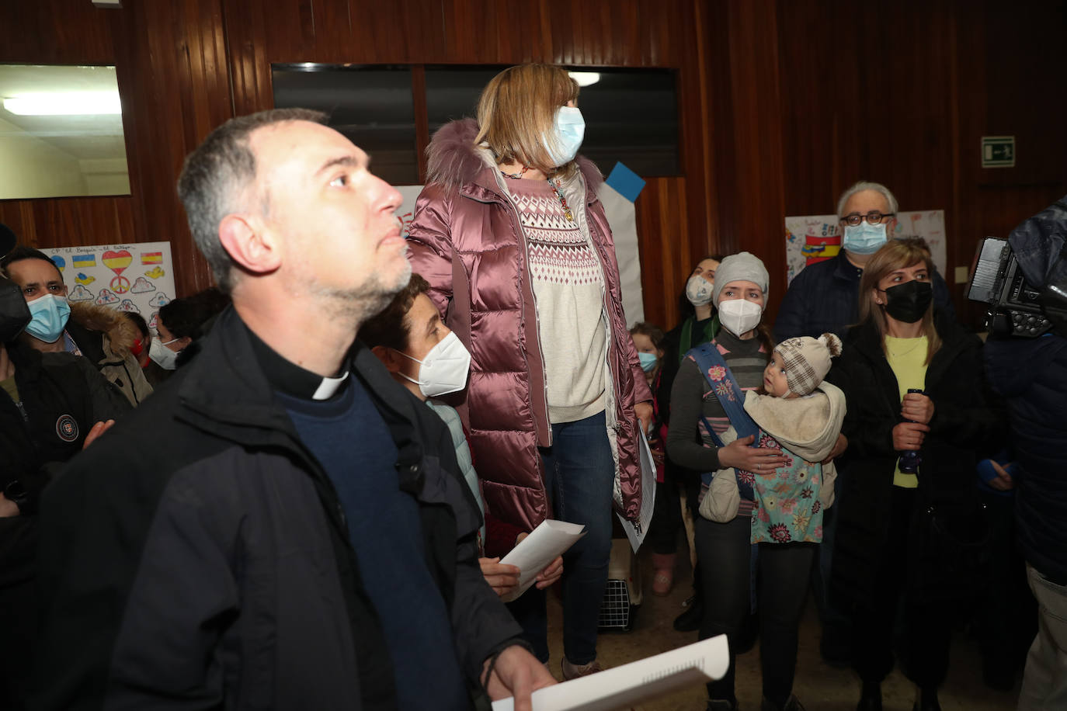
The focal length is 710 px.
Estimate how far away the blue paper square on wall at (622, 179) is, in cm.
385.5
